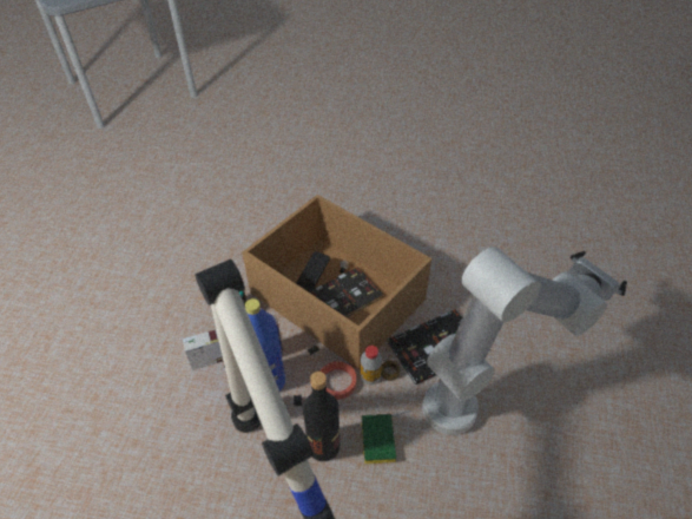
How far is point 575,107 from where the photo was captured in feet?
7.476

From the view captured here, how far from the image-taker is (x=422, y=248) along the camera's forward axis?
177.5 centimetres

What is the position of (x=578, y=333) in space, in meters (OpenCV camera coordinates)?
(0.508, 0.161, 1.270)

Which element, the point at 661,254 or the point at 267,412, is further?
the point at 661,254

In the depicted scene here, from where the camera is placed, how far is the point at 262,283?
5.141 feet

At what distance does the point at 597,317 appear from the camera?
1.282 m

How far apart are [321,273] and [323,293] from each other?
58mm

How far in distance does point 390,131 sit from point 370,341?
100.6cm

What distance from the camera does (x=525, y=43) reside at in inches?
103.58

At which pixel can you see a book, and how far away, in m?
[348, 293], 1.637 m

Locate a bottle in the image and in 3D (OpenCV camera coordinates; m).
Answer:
[370, 366], at (0.060, 0.257, 1.396)

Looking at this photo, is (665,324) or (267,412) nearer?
(267,412)

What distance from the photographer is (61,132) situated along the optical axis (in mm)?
2198

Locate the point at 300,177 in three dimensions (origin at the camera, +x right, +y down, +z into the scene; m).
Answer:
(-0.158, -0.282, 2.007)

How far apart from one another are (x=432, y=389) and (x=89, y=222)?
3.972ft

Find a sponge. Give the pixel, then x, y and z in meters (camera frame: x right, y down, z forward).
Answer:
(379,439), at (0.076, 0.414, 1.331)

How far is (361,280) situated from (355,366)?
0.283 m

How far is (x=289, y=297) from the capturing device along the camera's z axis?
1.506m

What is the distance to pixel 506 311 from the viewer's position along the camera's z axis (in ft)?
3.490

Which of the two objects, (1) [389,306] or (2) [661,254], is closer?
(1) [389,306]
